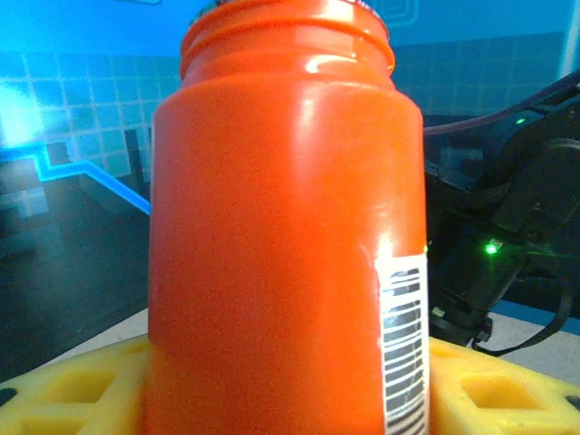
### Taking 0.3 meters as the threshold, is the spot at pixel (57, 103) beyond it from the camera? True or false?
True.

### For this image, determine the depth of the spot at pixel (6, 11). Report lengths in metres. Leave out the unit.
0.418

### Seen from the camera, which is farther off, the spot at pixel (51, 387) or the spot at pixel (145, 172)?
spot at pixel (145, 172)

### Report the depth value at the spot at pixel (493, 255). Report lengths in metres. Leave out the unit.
0.243

